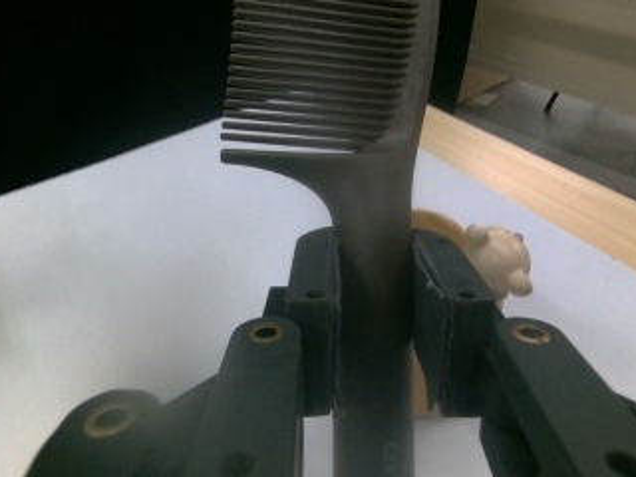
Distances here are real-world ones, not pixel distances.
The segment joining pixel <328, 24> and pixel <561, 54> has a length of 61.3 in.
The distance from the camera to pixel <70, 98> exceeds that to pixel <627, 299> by 15.6 in.
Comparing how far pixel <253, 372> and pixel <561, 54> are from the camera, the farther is pixel <561, 54>.
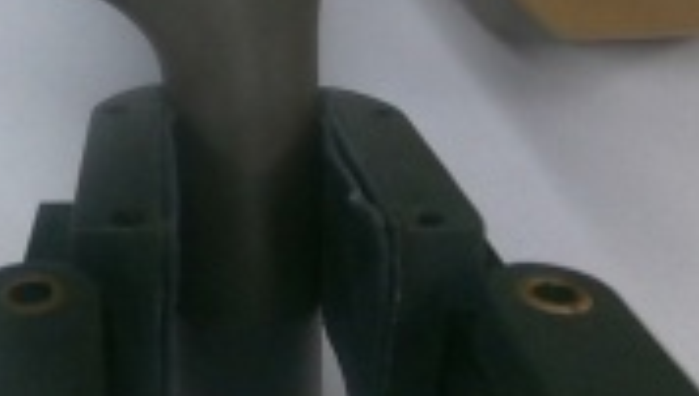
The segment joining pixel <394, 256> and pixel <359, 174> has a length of 0.4 in.
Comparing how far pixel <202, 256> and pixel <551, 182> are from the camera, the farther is pixel <551, 182>.
